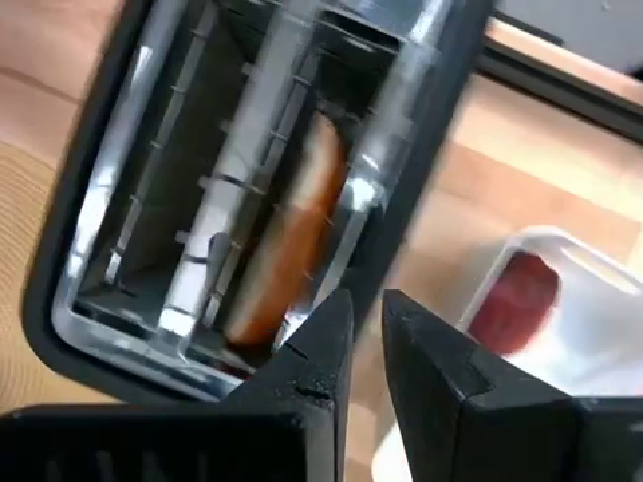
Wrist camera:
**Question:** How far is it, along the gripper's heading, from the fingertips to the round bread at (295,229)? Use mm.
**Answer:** 61 mm along the approach axis.

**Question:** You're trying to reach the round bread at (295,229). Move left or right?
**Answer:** Going by the photo, left.

